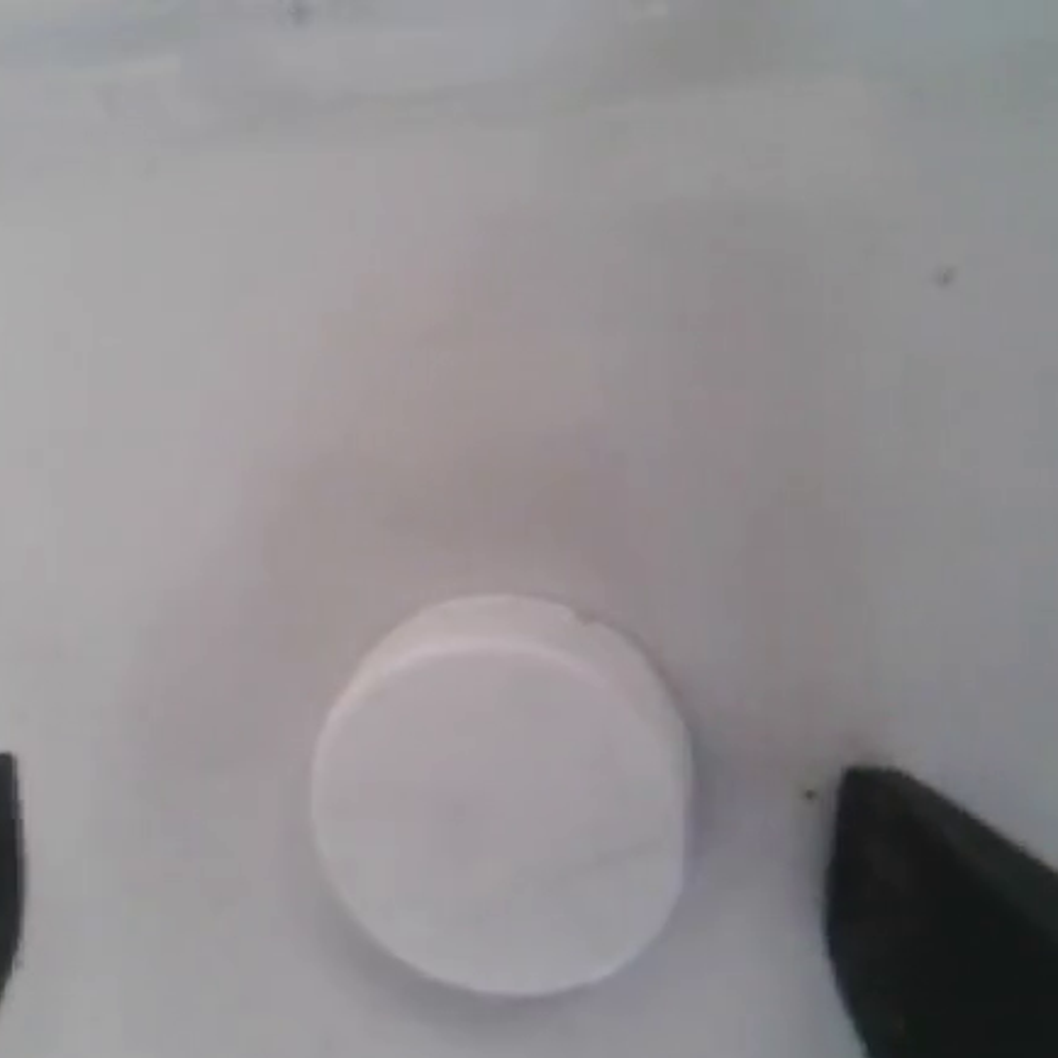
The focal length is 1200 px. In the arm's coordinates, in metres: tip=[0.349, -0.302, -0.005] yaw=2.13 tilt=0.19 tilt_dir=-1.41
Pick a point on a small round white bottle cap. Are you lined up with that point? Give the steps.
Small round white bottle cap: pixel (503, 793)
Going straight down, the gripper lands at: (452, 826)
Gap right in the picture ≈ 0.005 m
Gap up in the picture ≈ 0.004 m
Picture right, in the arm's axes = (cos(yaw), sin(yaw)) = (cos(2.13), sin(2.13)) = (-0.531, 0.848)
Picture up, in the arm's axes = (-sin(yaw), cos(yaw)) = (-0.848, -0.531)
Move = gap right × picture right + gap up × picture up = 0.005 × (-0.531, 0.848) + 0.004 × (-0.848, -0.531) = (-0.006, 0.002) m
New position = tip + move = (0.349, -0.302) + (-0.006, 0.002) = (0.343, -0.300) m
Distance to move = √((-0.006)² + 0.002²) = 0.006 m
Lined up (within 0.02 m)? 0.006 < 0.02, so yes
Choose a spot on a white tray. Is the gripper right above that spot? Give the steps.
White tray: pixel (437, 293)
Going straight down, the gripper lands at: (452, 826)
Gap right in the picture ≈ -0.004 m
Gap up in the picture ≈ 0.053 m
Picture right, in the arm's axes = (cos(yaw), sin(yaw)) = (cos(2.13), sin(2.13)) = (-0.531, 0.848)
Picture up, in the arm's axes = (-sin(yaw), cos(yaw)) = (-0.848, -0.531)
Move = gap right × picture right + gap up × picture up = -0.004 × (-0.531, 0.848) + 0.053 × (-0.848, -0.531) = (-0.043, -0.032) m
New position = tip + move = (0.349, -0.302) + (-0.043, -0.032) = (0.306, -0.334) m
Distance to move = √((-0.043)² + (-0.032)²) = 0.054 m
Lined up (within 0.02 m)? 0.054 ≥ 0.02, so no
